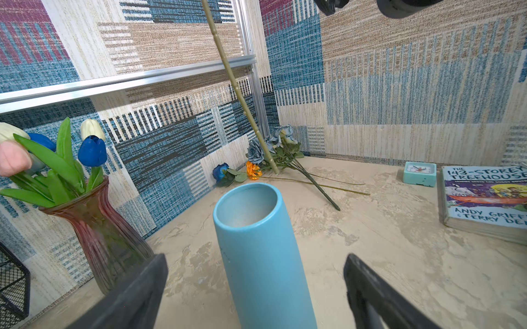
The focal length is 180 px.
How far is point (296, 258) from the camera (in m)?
0.187
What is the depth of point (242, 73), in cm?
77.0
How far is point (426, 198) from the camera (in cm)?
41.4
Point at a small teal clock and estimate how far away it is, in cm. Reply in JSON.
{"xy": [420, 172], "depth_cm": 45.7}
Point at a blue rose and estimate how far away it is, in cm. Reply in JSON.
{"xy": [255, 152], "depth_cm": 65.1}
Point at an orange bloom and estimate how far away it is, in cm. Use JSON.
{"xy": [253, 175], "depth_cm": 66.0}
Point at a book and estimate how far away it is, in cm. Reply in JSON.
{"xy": [471, 196], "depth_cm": 36.4}
